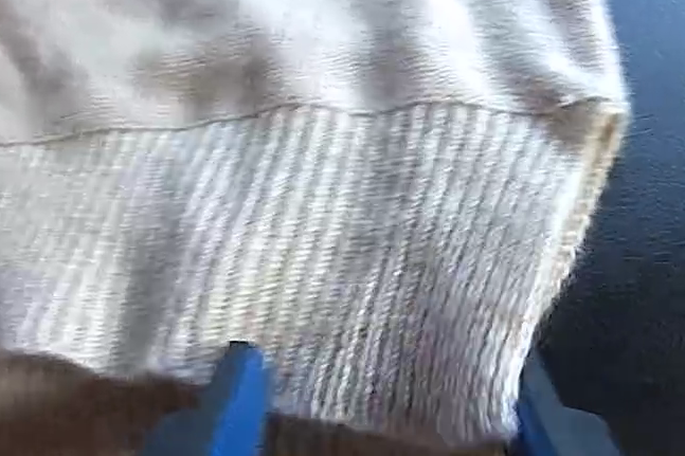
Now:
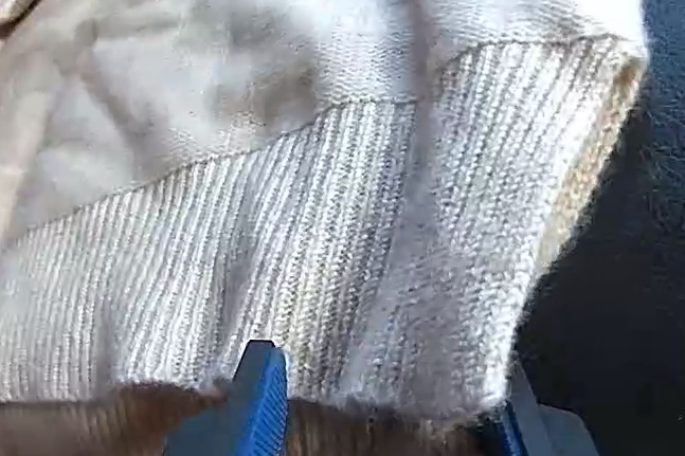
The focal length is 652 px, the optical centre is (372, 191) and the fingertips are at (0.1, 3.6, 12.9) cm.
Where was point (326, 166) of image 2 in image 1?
[273, 164]
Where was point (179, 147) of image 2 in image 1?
[94, 109]
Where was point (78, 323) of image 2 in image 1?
out of view
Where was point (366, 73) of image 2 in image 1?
[319, 78]
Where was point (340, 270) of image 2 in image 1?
[281, 269]
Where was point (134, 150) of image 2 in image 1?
[40, 102]
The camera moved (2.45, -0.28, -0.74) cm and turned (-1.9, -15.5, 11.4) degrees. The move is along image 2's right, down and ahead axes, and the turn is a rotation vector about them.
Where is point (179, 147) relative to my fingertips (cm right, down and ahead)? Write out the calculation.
Same point in image 1: (94, 109)
Lens distortion: too large to triangulate
Estimated depth ≈ 20.1 cm
Right of the camera ≈ -6.1 cm
Down from the camera ≈ -1.4 cm
From the fingertips = (right, down, depth) − fingertips = (-6.1, -1.4, 20.1) − (0.1, 3.6, 12.9) = (-6.2, -5.0, 7.2) cm
Between the fingers? no
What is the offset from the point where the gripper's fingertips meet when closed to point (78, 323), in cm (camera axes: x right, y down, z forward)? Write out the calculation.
Same point in image 1: out of view, so can't triangulate
Estimated depth ≈ 18.4 cm
Right of the camera ≈ -9.1 cm
Down from the camera ≈ 4.1 cm
From the fingertips = (right, down, depth) − fingertips = (-9.1, 4.1, 18.4) − (0.1, 3.6, 12.9) = (-9.2, 0.5, 5.5) cm
Between the fingers? no
